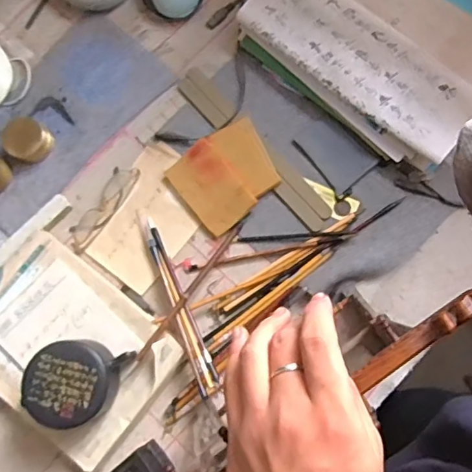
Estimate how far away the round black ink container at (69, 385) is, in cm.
61.3
